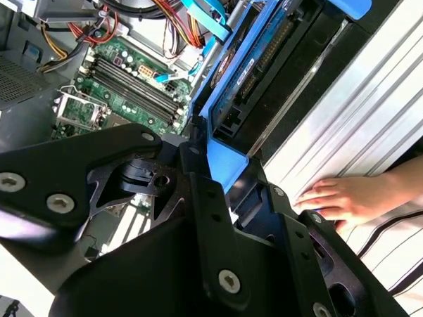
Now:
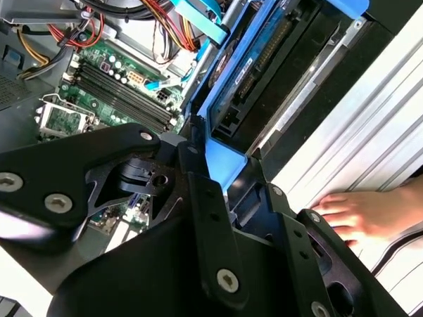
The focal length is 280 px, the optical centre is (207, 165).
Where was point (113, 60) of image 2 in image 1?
[125, 55]
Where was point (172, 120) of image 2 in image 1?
[178, 110]
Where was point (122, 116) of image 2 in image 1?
[132, 106]
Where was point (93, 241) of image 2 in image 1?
[103, 224]
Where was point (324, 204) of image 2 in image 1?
[317, 188]
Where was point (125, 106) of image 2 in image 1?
[135, 97]
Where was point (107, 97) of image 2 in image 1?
[119, 88]
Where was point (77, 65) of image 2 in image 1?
[92, 59]
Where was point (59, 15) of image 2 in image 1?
[79, 14]
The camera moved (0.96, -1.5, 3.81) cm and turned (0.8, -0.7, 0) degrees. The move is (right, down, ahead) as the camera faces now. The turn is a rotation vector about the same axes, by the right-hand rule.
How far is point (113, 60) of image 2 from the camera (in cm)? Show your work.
Same point in image 1: (125, 55)
Lens distortion: small
With the camera's turn undone = (125, 55) rotated by (-0.8, 0.7, 0) degrees = (129, 60)
Disparity in x = 129 - 113 = 16 px
Pixels from centre = 129 - 207 = -78 px
Depth = (focal length * move right - pixels from centre * move ahead) / disparity = (280 * 0.96 - (-78) * 3.81) / 16 = (268.8 - (-297.18)) / 16 = 565.98 / 16 = 35.4 cm
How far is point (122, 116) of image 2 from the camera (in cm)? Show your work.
Same point in image 1: (132, 106)
Lens distortion: small
With the camera's turn undone = (132, 106) rotated by (-0.8, 0.7, 0) degrees = (136, 110)
Disparity in x = 136 - 122 = 14 px
Pixels from centre = 136 - 207 = -71 px
Depth = (focal length * move right - pixels from centre * move ahead) / disparity = (280 * 0.96 - (-71) * 3.81) / 14 = (268.8 - (-270.51)) / 14 = 539.31 / 14 = 38.5 cm
